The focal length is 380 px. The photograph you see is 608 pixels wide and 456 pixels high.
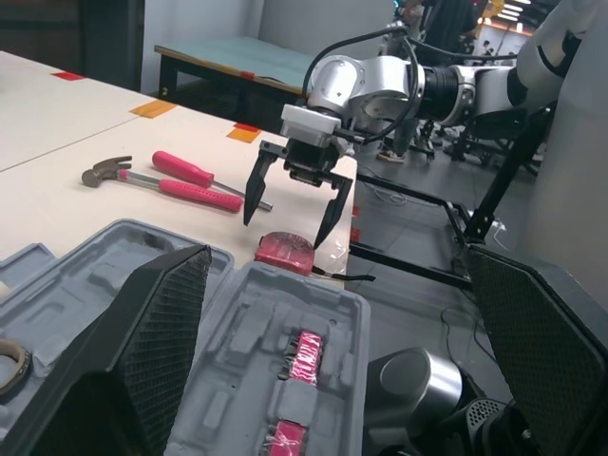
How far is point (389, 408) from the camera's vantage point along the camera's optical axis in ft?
1.229

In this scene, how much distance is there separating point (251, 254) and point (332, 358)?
0.495 feet

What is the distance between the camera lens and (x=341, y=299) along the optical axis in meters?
0.332

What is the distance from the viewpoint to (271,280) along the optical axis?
33.1cm

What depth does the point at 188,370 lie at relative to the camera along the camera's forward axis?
0.270ft

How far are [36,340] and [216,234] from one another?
194 millimetres

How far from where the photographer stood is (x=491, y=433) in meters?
0.291

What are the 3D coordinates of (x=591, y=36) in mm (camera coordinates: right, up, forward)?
(227, 152, 294)

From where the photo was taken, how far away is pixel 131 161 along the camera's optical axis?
484mm

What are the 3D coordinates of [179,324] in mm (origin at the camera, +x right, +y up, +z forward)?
(-27, -20, 78)

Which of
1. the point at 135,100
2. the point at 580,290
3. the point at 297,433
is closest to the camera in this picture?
the point at 580,290

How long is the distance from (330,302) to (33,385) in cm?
21.5

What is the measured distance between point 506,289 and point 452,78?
1.256 ft

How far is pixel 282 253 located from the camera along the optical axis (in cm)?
37.5

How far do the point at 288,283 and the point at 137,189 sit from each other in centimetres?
22.6

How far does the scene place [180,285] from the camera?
3.12 inches

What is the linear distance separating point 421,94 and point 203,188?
10.50 inches

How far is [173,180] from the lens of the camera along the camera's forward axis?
0.443 m

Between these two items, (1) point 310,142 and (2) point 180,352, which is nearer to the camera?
(2) point 180,352

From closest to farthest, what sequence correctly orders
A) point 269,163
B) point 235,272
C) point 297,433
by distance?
point 297,433 → point 235,272 → point 269,163

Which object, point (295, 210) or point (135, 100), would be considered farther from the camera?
point (135, 100)

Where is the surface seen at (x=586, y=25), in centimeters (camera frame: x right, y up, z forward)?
(23.2, 16.7, 30.6)
